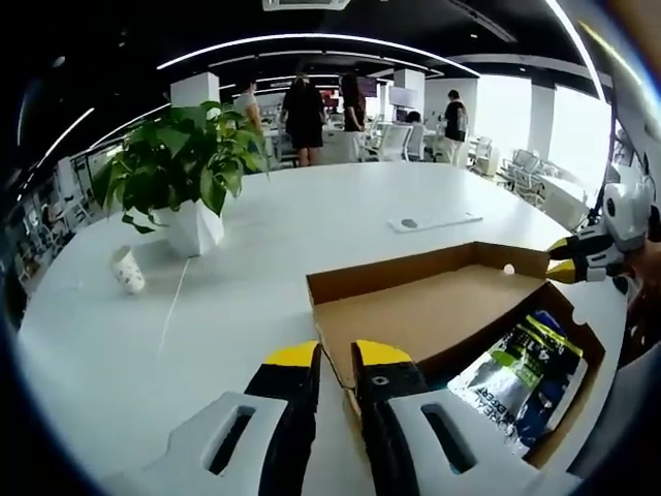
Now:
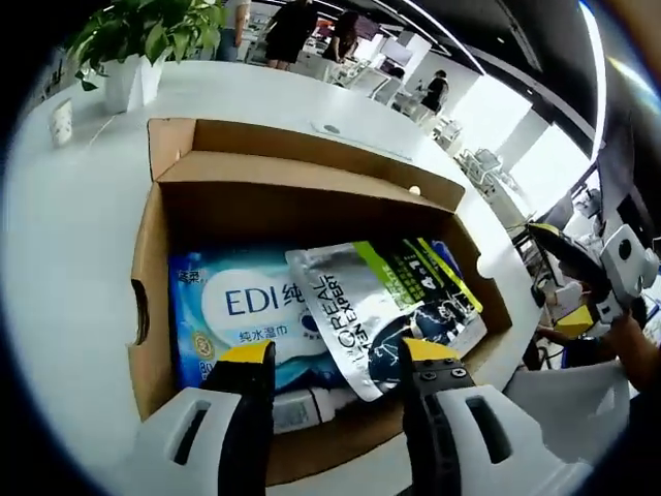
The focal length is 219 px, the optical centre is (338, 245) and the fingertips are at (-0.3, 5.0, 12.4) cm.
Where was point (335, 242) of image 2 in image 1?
[474, 357]
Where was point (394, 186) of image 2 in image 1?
[491, 273]
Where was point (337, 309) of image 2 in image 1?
[492, 409]
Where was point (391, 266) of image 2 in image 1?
[517, 357]
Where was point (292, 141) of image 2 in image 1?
[394, 267]
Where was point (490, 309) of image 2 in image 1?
[587, 348]
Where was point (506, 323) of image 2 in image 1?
[601, 352]
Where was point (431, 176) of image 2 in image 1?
[516, 250]
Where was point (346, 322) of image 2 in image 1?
[500, 414]
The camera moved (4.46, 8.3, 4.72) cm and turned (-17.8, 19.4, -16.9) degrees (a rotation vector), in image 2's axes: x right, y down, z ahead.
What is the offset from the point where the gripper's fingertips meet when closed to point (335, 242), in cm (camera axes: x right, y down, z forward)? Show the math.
Same point in image 1: (474, 357)
Lens distortion: too large to triangulate
Depth by eye ≈ 19.9 cm
Right of the camera = (x − centre x) × depth ÷ focal length = (335 − 338) × 19.9 ÷ 219 = -0.3 cm
Down from the camera = (y − centre y) × depth ÷ focal length = (242 − 245) × 19.9 ÷ 219 = -0.3 cm
From the fingertips = (right, down, depth) − fingertips = (-0.3, -0.3, 19.9) − (-0.3, 5.0, 12.4) = (0.0, -5.3, 7.5) cm
Between the fingers? no
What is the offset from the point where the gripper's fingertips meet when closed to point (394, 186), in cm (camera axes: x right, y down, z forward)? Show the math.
Same point in image 1: (491, 273)
Lens distortion: too large to triangulate
Depth by eye ≈ 28.1 cm
Right of the camera ≈ 7.5 cm
Down from the camera ≈ -8.0 cm
From the fingertips = (right, down, depth) − fingertips = (7.5, -8.0, 28.1) − (-0.3, 5.0, 12.4) = (7.8, -13.0, 15.7) cm
Between the fingers? no
